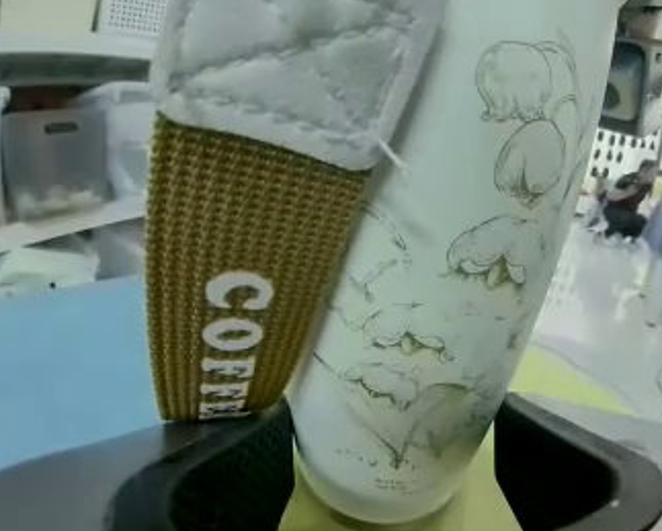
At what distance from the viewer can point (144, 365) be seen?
0.161 meters

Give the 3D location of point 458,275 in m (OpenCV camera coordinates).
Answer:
(0.020, 0.002, 0.046)

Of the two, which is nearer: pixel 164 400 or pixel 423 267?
pixel 423 267

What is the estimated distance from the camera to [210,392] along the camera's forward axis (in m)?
0.069

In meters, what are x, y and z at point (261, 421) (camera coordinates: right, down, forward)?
(-0.018, 0.039, 0.074)

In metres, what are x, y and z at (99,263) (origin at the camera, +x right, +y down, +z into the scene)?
(-0.706, 0.001, 0.870)

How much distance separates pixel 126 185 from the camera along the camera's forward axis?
0.773 metres

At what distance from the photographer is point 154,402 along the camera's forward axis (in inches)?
5.54

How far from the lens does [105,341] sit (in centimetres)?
16.8

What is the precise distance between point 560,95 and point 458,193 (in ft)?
0.075

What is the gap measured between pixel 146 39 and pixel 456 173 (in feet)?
3.302

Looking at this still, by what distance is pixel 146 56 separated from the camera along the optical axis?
693 millimetres

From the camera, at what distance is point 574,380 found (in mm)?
166

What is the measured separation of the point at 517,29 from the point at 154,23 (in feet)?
3.365

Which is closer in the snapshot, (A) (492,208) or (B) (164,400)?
(A) (492,208)

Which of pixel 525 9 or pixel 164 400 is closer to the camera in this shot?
pixel 525 9

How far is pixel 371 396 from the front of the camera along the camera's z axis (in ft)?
0.215

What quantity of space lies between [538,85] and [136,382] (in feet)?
0.637

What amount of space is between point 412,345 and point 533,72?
4.9 cm

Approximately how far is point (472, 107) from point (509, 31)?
0.013 metres

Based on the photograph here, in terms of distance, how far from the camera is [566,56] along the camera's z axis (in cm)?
3.2
